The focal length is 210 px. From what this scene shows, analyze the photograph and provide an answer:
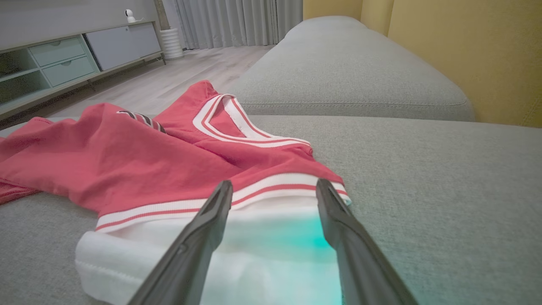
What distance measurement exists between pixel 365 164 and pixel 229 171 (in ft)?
0.38

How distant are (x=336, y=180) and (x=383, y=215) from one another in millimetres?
37

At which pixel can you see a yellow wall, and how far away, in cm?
(465, 51), 47.0 cm

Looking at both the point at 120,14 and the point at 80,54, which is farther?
the point at 120,14

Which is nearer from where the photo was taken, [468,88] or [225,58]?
[468,88]

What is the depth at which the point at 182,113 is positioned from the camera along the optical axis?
0.25 meters

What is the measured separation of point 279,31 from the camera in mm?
3031

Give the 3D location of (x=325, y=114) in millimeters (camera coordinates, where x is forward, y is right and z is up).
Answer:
(428, 110, 112)

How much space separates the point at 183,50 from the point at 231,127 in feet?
13.19

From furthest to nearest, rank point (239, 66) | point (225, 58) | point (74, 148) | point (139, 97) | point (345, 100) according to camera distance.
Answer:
point (225, 58), point (239, 66), point (139, 97), point (345, 100), point (74, 148)

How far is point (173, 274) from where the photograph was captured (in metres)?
0.06

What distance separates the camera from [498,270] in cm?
10.4

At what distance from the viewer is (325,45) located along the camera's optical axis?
2.393ft

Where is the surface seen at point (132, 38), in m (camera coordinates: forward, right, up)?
(2.103, -1.438, 1.358)

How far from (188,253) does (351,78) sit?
19.24 inches

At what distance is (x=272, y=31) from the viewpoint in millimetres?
3053

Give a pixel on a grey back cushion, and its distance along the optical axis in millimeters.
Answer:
(347,76), 459 millimeters

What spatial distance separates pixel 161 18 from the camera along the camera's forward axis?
8.606 ft
